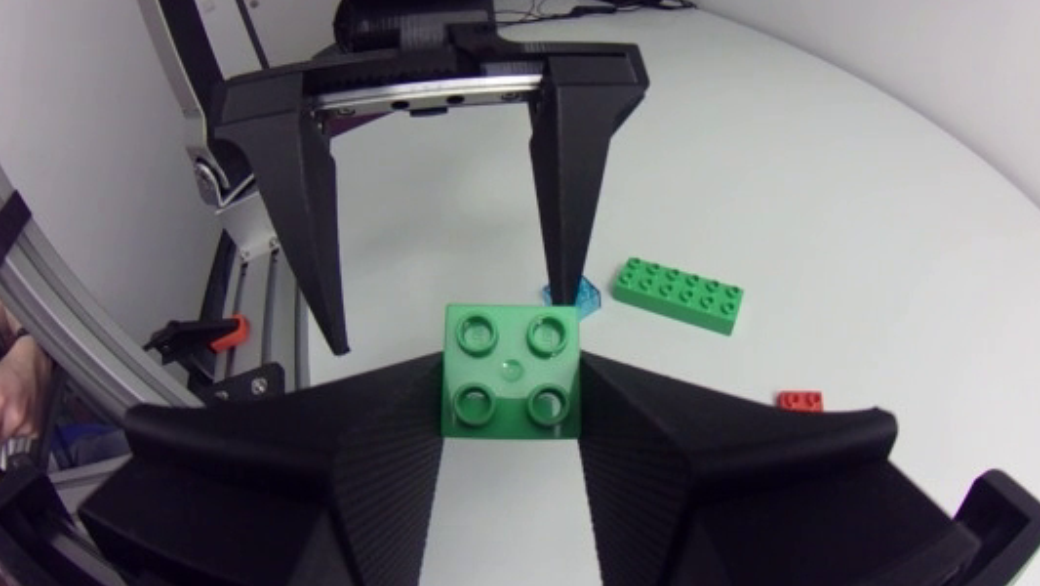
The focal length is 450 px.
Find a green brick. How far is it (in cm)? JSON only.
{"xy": [510, 344], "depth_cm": 10.1}
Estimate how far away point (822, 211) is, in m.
0.36
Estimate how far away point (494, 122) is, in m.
0.59
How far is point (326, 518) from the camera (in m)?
0.04
